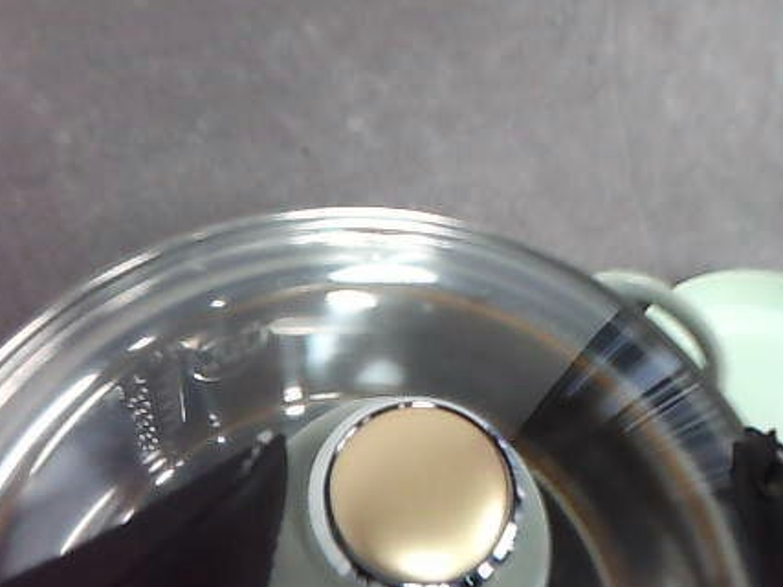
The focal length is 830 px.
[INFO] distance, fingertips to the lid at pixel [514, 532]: 0.056 m
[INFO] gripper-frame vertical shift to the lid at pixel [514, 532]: 0.042 m down
